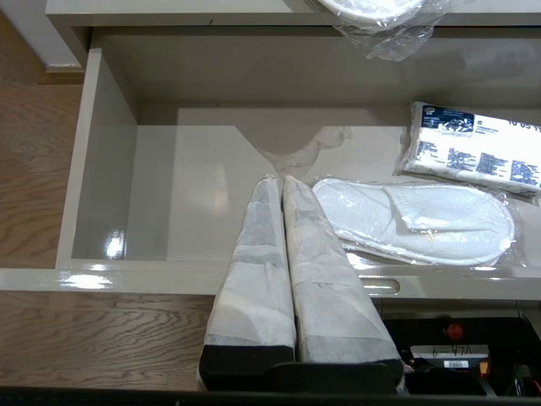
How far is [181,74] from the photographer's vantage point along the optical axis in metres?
0.50

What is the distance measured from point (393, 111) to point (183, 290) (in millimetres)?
429

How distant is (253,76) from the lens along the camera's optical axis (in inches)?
19.82

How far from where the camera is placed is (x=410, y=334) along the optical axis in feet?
2.05

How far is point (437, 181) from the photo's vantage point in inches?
21.24

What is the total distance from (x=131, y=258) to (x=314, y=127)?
0.33 m

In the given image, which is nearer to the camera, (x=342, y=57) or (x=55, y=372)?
(x=342, y=57)

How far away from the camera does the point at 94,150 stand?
1.312ft

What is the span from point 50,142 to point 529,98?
3.511 ft

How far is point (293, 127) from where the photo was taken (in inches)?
22.64

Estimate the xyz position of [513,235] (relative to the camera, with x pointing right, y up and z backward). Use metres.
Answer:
(0.312, -0.043, -0.490)

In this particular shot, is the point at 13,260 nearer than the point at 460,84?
No

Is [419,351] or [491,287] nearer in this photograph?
[491,287]

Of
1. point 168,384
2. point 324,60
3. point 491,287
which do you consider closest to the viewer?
point 491,287

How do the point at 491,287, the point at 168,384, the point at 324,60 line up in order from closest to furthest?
1. the point at 491,287
2. the point at 324,60
3. the point at 168,384

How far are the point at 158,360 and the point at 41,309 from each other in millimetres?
316

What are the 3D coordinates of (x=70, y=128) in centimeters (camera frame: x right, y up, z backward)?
(-55.7, 20.7, -98.5)

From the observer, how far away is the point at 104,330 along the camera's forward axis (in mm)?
834

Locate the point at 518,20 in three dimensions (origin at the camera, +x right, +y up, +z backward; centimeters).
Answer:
(25.5, 18.9, -39.7)

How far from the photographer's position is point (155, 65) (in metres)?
0.47

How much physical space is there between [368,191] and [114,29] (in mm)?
374

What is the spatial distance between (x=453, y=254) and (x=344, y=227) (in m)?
0.14

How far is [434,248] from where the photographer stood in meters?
0.48
